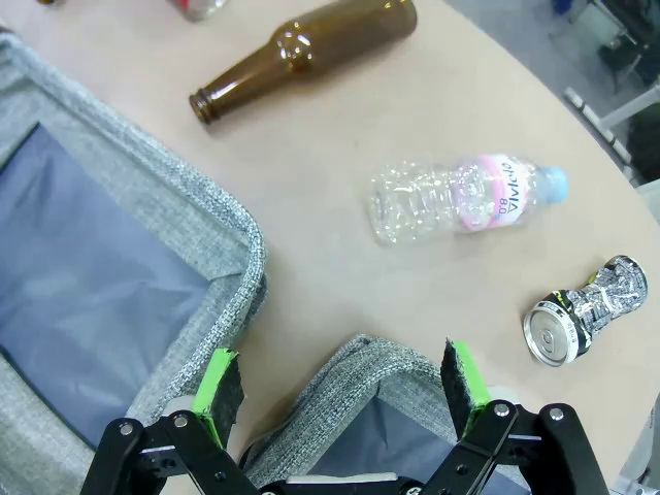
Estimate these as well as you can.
**I'd like the distance from the camera to the point at (596, 269). Give it in m. Reply in plain English.**
Approximately 0.307 m.

**I'd like the distance from the camera to the dark silver can at pixel (583, 310). Give it in m. Reply in plain English.**
Approximately 0.251 m.

**I'd like the distance from the camera to the point at (222, 169). Give it in m. Reply in plain English.**
Approximately 0.263 m.

**I'd like the distance from the camera to the point at (337, 206). Give it in m. Reply in plain English.**
Approximately 0.273 m.

**I'd like the distance from the camera to the point at (263, 332). Give it in m. Reply in plain English.**
Approximately 0.253 m.

**I'd like the distance from the camera to the point at (592, 473). Give it in m. Reply in plain English.**
Approximately 0.061 m.

